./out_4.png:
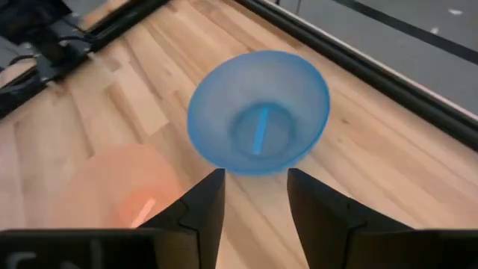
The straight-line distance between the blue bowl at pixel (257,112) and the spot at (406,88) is 19.8 centimeters.
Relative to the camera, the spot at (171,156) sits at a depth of 36.5 centimeters.
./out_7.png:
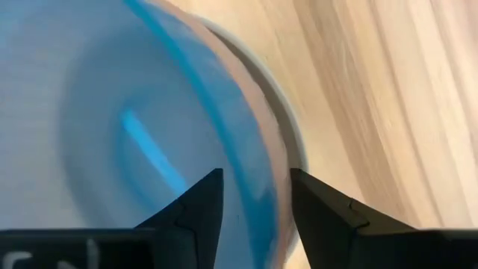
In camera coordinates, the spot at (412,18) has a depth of 17.1 centimeters.
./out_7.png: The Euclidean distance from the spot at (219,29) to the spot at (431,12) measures 15.3 centimeters.
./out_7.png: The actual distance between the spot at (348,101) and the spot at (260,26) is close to 8.9 centimeters.
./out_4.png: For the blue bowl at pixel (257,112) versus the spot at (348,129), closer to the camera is the spot at (348,129).
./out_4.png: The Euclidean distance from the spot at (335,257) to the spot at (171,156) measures 32.5 centimeters.
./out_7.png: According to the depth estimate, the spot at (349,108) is 18.9 centimeters from the camera.
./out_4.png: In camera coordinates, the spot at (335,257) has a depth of 6.6 centimeters.
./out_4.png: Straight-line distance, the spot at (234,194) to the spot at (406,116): 23.9 centimeters.
